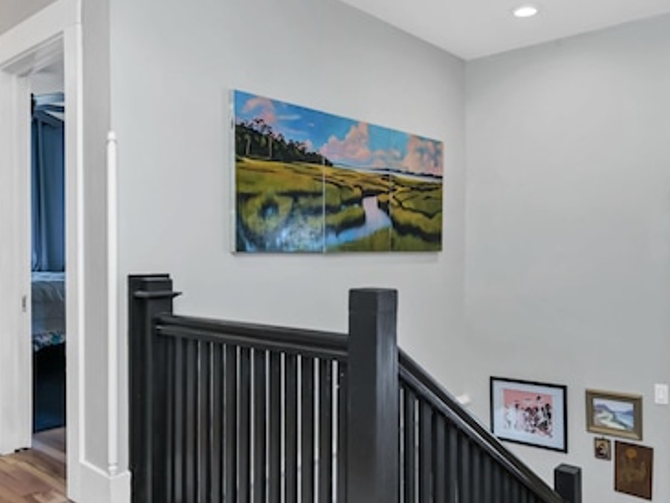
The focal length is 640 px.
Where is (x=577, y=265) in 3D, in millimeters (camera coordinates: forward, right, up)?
(4742, 1810, -107)

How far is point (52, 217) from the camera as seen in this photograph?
715 cm

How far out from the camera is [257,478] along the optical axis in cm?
233

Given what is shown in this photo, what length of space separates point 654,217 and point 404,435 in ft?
10.3

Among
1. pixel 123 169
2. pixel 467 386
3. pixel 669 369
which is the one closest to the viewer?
pixel 123 169

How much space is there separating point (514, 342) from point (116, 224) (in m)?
3.35

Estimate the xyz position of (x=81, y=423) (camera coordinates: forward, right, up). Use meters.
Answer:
(2.93, -1.17, -0.80)

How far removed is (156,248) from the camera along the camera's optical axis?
2.97 metres

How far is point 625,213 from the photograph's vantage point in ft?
14.9

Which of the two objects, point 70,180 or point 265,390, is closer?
point 265,390

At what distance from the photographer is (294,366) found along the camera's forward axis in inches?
88.5

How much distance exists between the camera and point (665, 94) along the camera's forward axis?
14.4ft

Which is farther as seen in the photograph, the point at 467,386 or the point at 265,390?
the point at 467,386

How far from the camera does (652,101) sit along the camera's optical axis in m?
4.45

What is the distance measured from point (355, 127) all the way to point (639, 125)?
6.69ft

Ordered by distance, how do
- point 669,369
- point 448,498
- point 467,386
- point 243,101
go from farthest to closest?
point 467,386, point 669,369, point 243,101, point 448,498

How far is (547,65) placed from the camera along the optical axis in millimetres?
4908

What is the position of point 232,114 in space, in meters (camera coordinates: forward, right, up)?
(3.32, -0.53, 0.70)

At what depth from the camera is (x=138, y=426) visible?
2761 millimetres

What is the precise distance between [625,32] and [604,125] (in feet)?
2.14

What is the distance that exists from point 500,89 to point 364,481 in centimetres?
394

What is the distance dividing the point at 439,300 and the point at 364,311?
3100 millimetres

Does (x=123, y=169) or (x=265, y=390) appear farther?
(x=123, y=169)
